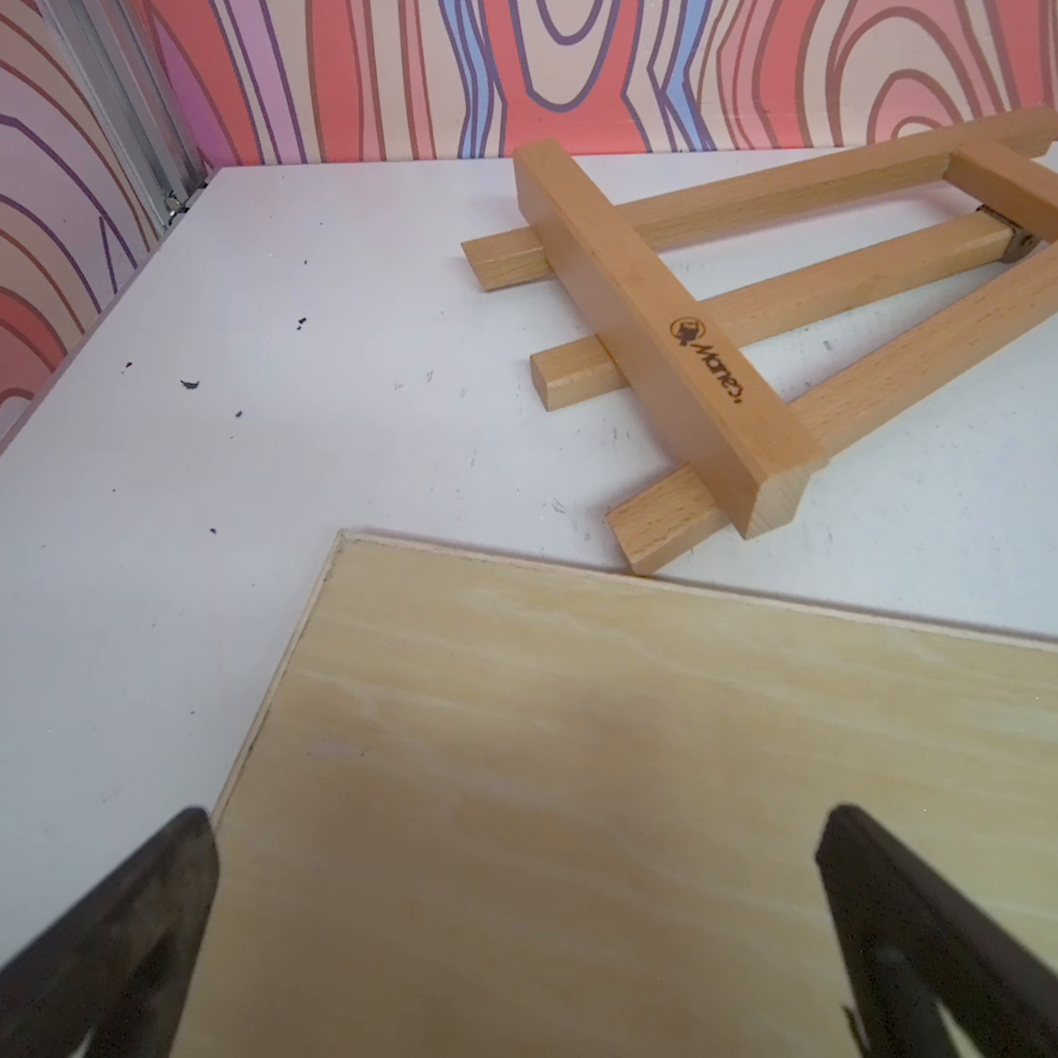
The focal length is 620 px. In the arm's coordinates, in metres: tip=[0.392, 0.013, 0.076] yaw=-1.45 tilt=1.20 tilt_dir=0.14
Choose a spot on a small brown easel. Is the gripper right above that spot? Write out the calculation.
Small brown easel: pixel (751, 446)
Spot straight below the gripper: (530, 920)
Error right in the image: about 0.063 m
Error up in the image: about 0.093 m
Image right, in the arm's axes = (cos(yaw), sin(yaw)) = (cos(-1.45), sin(-1.45)) = (0.121, -0.993)
Image up, in the arm's axes = (-sin(yaw), cos(yaw)) = (0.993, 0.121)
Move = error right * image right + error up * image up = 0.063 * (0.121, -0.993) + 0.093 * (0.993, 0.121) = (0.100, -0.051) m
Goal = tip + move = (0.392, 0.013) + (0.100, -0.051) = (0.492, -0.038) m
Length of the move = sqrt(0.100^2 + (-0.051)^2) = 0.112 m
Lined up (within 0.02 m)? 0.112 >= 0.02, so no
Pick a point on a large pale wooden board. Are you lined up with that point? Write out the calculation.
Large pale wooden board: pixel (553, 763)
Spot straight below the gripper: (530, 920)
Error right in the image: about 0.007 m
Error up in the image: about 0.031 m
Image right, in the arm's axes = (cos(yaw), sin(yaw)) = (cos(-1.45), sin(-1.45)) = (0.121, -0.993)
Image up, in the arm's axes = (-sin(yaw), cos(yaw)) = (0.993, 0.121)
Move = error right * image right + error up * image up = 0.007 * (0.121, -0.993) + 0.031 * (0.993, 0.121) = (0.032, -0.003) m
Goal = tip + move = (0.392, 0.013) + (0.032, -0.003) = (0.424, 0.010) m
Length of the move = sqrt(0.032^2 + (-0.003)^2) = 0.032 m
Lined up (within 0.02 m)? 0.032 >= 0.02, so no
